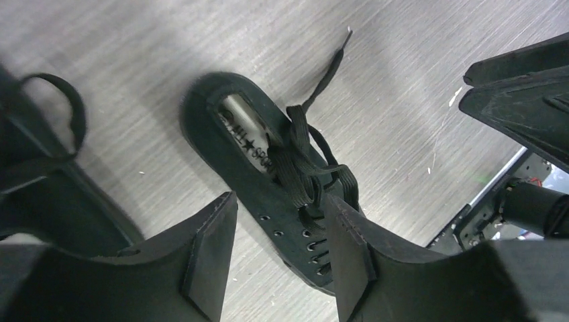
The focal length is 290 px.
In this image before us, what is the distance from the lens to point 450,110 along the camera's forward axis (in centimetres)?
33.5

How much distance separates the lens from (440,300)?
0.045m

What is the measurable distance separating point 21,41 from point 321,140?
19.9 centimetres

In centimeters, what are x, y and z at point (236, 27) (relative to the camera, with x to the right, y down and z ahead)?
(-3.6, -10.0, 21.6)

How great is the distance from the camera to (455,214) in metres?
0.392

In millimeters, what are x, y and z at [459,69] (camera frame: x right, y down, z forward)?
(197, -104, 324)

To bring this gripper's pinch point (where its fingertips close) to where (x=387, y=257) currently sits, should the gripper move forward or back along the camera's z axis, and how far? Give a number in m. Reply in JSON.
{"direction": "back", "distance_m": 0.086}

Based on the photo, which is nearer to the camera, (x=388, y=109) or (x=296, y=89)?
(x=296, y=89)

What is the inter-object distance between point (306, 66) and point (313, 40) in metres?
0.022

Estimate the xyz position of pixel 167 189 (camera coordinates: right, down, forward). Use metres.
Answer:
(-0.091, 0.022, 0.226)

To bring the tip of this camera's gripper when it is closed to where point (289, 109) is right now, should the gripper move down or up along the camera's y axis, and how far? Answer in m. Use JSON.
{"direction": "up", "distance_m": 0.056}

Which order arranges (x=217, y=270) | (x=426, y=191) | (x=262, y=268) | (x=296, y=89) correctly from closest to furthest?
(x=217, y=270), (x=296, y=89), (x=262, y=268), (x=426, y=191)

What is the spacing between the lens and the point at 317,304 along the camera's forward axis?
326 millimetres

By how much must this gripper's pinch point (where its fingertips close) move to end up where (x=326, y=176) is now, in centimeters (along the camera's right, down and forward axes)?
(3.2, -0.8, 5.2)

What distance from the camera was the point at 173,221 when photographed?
0.768 feet

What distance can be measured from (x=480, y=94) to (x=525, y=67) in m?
0.052

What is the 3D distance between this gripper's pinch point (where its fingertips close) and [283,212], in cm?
6.6

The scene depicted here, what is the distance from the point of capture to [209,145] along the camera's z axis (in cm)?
18.1

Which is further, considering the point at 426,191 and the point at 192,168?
the point at 426,191

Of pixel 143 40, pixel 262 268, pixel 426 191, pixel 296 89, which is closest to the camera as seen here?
pixel 143 40

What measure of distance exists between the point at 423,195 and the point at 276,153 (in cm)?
24.3

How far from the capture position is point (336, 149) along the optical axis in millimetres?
282

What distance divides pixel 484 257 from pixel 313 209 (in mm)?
175

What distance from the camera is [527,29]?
355 millimetres

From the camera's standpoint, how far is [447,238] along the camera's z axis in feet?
1.303

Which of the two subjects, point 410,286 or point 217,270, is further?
point 217,270

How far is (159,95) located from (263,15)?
9.9 centimetres
